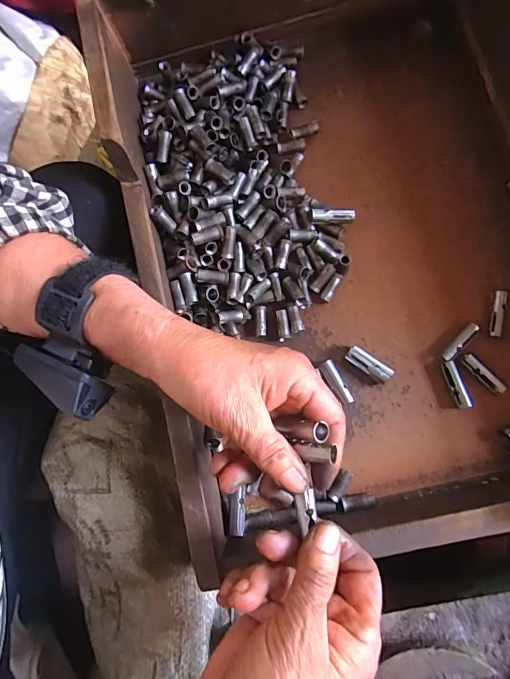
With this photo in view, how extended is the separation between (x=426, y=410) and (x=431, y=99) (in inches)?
10.77

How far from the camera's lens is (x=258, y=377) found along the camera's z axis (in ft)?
0.766

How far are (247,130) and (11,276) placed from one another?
220mm

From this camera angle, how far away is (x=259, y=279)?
34.1 cm

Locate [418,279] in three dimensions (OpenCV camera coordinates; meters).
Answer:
(0.135, -0.050, 0.342)

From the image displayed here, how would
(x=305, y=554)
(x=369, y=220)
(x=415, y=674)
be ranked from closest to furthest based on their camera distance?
(x=305, y=554) < (x=415, y=674) < (x=369, y=220)

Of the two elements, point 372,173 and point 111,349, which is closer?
point 111,349

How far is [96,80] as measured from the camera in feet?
0.984

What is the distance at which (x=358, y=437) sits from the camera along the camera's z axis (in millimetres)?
327

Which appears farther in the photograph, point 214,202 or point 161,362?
point 214,202

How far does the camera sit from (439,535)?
0.262 m

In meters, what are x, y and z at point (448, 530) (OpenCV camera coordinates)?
(0.122, 0.121, 0.261)

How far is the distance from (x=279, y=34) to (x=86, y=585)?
1.679 ft

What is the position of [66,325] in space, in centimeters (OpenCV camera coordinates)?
(-11.5, -0.9, 25.2)

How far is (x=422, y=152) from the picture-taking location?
0.361m

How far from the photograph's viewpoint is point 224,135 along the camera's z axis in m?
0.350

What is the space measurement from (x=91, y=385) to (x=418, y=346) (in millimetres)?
247

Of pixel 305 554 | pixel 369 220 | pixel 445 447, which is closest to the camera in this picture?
pixel 305 554

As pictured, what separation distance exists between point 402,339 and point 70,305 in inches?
9.74

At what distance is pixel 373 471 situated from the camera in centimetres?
32.2

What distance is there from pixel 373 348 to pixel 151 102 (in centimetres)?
29.8

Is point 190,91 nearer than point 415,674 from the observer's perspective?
No

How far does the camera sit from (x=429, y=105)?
366 mm
